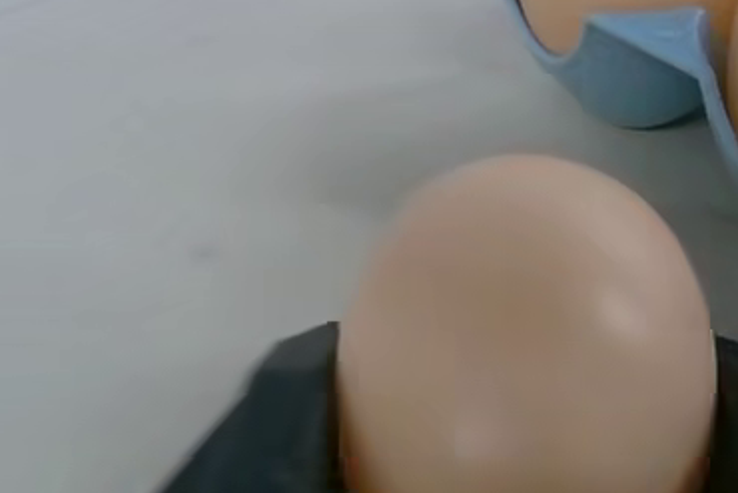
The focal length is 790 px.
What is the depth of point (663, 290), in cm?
7.8
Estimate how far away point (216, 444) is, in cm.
7.1
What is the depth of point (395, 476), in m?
0.07
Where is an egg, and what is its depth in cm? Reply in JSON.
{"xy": [527, 352], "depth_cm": 7.2}
